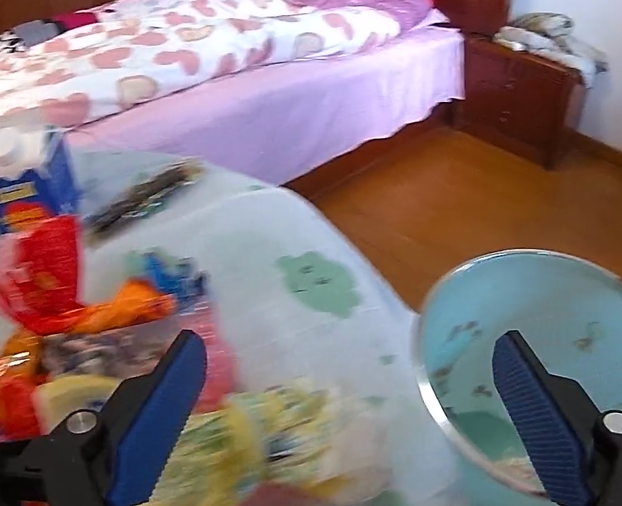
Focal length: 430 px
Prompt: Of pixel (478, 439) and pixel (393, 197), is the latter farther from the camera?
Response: yes

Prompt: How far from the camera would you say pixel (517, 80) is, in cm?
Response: 155.8

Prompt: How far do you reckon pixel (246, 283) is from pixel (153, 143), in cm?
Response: 74.7

